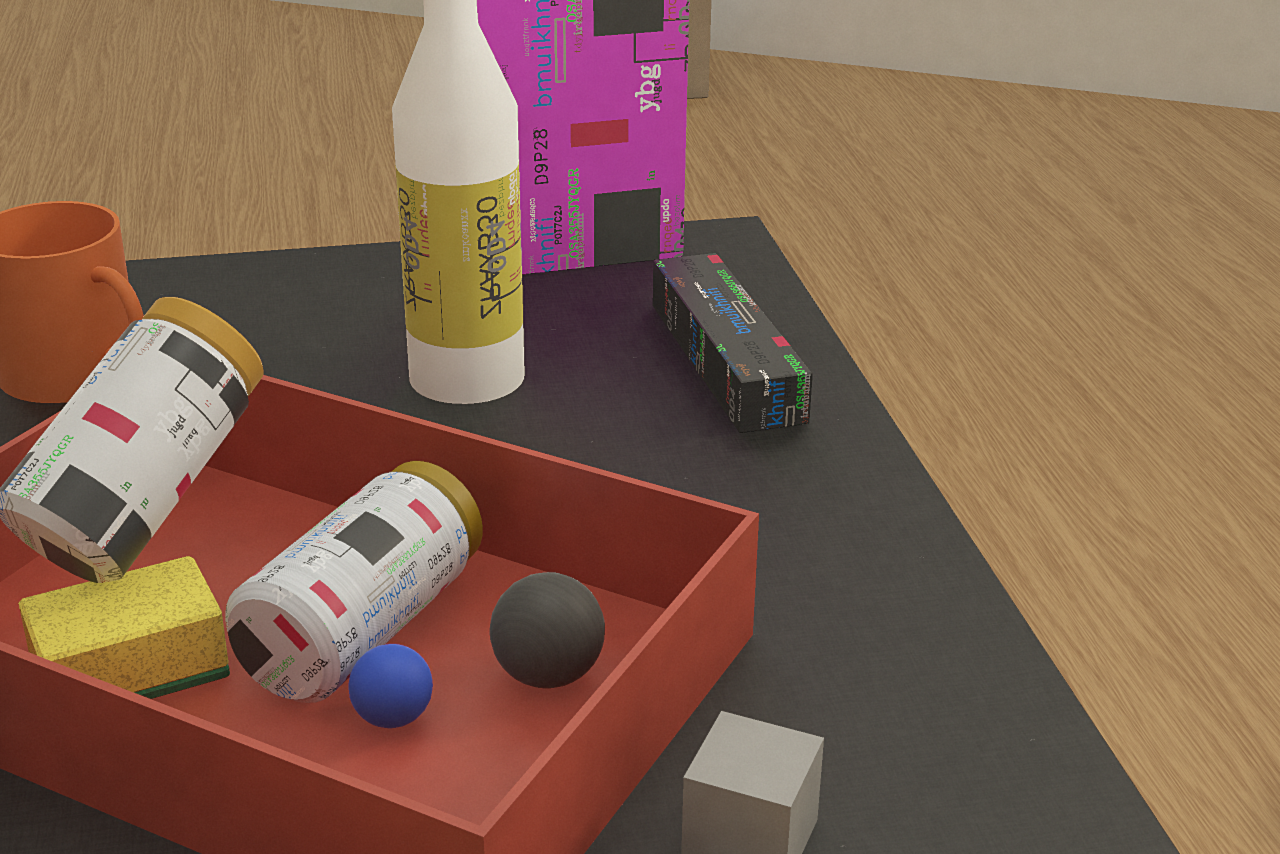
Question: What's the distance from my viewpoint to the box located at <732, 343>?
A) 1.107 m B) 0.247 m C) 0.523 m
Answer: A)

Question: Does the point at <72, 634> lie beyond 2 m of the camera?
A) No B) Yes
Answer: A)

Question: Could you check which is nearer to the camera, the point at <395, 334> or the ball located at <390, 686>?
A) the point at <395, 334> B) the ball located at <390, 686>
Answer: B)

